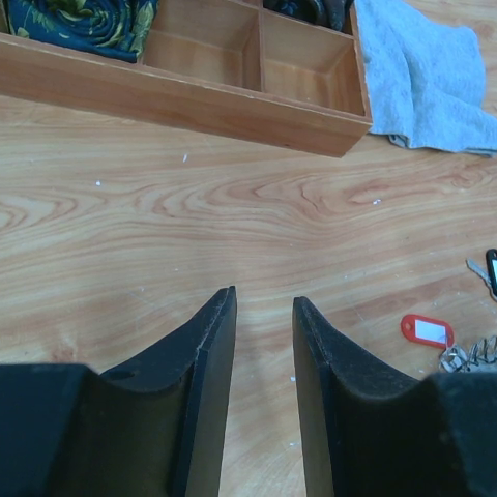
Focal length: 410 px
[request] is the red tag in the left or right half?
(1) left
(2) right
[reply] (2)
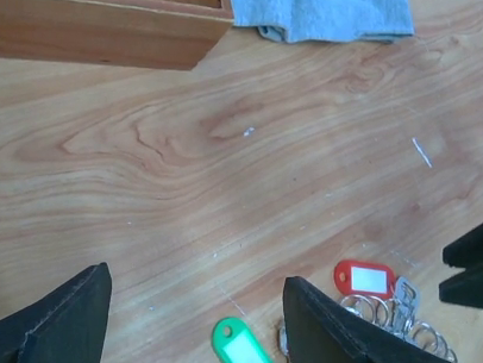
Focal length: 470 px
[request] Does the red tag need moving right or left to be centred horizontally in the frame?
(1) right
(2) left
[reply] (2)
